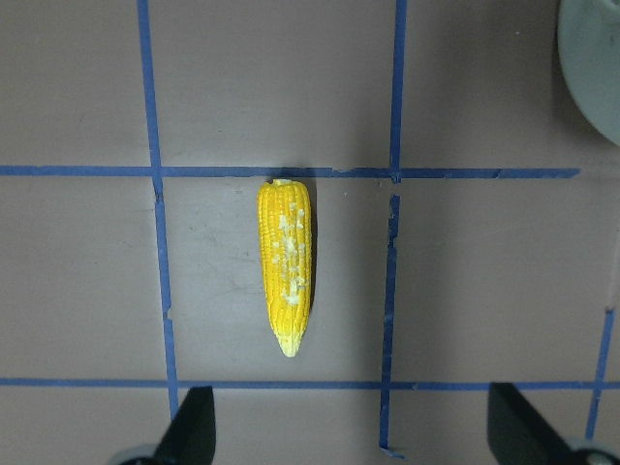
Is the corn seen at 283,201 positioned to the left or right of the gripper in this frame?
I'd say left.

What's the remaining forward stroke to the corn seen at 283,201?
I'd say 0.25 metres.

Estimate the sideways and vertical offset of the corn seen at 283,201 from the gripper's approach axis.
Shift 0.04 metres left and 0.06 metres up.

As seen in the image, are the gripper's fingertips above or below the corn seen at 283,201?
The gripper's fingertips appear below the corn seen at 283,201 in the image.

